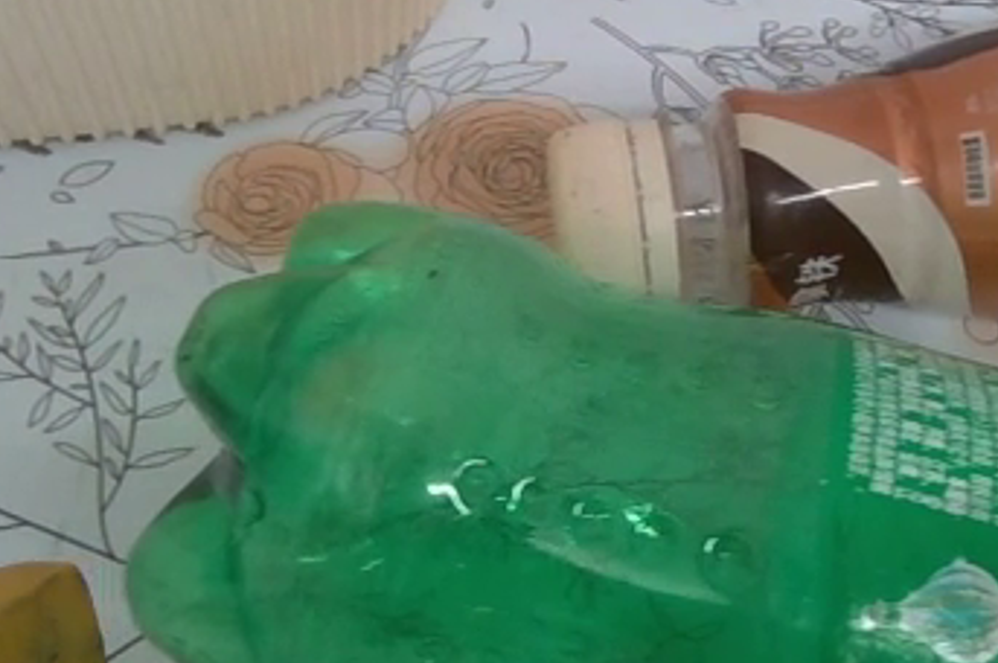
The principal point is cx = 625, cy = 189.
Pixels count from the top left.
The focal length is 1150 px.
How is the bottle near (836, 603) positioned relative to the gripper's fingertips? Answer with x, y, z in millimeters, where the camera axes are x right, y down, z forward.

[17, 4, 13]

